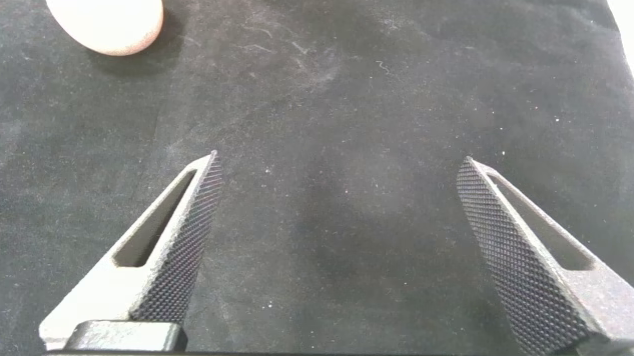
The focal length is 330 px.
What depth would a depth sensor at the camera report for the potato at pixel 105,23? Use a full sentence.
The potato at pixel 105,23 lies at roughly 204 mm from the camera.
Which object has the greater depth, pixel 424,302 or pixel 439,48? Use a full sentence.
In this photo, of pixel 424,302 and pixel 439,48, the more distant one is pixel 439,48.
Tell me which of pixel 449,321 and pixel 450,72 is more distant from the lens. Use a full sentence.
Of pixel 449,321 and pixel 450,72, the camera is farther from pixel 450,72.
Say the depth of pixel 414,78. Use a full sentence.
The distance from the camera to pixel 414,78 is 249 mm.
Looking at this photo, is pixel 213,309 farther from the camera than pixel 77,91?
no
What is the direct line distance between pixel 439,48 and pixel 424,302? Use a full sentence.
The Euclidean distance from pixel 439,48 to pixel 424,302 measures 195 mm.
Pixel 449,321 and the potato at pixel 105,23: distance? Use a full sentence.
distance from pixel 449,321 to the potato at pixel 105,23 is roughly 278 mm
